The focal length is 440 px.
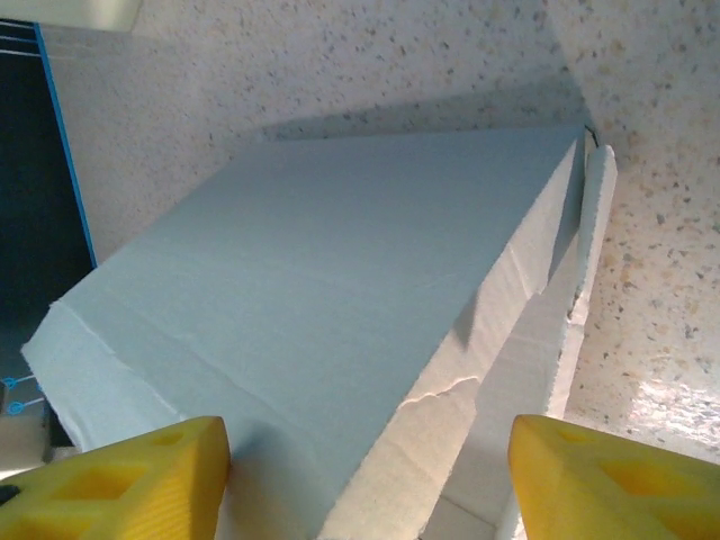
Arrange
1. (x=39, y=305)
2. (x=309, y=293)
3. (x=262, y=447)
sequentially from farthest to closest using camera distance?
1. (x=39, y=305)
2. (x=309, y=293)
3. (x=262, y=447)

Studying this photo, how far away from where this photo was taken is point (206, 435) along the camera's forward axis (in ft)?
0.272

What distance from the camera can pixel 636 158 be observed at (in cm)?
14.2

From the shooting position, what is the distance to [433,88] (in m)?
0.188

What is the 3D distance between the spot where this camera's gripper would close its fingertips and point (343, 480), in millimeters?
13

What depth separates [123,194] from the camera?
1.586 ft

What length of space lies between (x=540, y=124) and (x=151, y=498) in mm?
162

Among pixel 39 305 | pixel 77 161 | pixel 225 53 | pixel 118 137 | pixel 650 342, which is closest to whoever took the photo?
pixel 650 342

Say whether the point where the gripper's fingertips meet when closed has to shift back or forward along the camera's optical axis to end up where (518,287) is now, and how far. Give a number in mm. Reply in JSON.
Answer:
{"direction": "forward", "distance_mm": 27}

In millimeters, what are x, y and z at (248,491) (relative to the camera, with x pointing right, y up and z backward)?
(-23, -44, -89)

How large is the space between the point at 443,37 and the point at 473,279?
0.123 m

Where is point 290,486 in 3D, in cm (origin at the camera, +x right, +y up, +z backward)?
(-1.4, -4.1, -8.5)

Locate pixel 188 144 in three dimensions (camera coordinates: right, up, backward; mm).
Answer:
(-139, 105, -353)

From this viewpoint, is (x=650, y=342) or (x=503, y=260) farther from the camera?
(x=650, y=342)

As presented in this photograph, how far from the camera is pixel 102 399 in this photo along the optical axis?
0.483 feet

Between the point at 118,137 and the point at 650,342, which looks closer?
the point at 650,342

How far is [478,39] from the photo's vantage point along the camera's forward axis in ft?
0.556

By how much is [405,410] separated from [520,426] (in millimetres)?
23

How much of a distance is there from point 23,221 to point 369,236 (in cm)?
68.0

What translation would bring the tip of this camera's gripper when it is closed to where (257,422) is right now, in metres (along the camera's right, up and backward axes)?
(-0.025, 0.001, -0.008)

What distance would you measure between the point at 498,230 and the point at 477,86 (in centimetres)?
8.6

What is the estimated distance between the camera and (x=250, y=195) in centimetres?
20.2

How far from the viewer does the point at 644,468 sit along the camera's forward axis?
71 mm

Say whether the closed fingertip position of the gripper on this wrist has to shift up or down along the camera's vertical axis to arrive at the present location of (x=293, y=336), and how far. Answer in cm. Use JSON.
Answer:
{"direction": "up", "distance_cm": 1.8}

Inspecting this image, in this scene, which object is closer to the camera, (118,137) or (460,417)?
(460,417)

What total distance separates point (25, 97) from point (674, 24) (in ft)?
2.516

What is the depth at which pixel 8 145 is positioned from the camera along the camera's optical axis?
0.602m
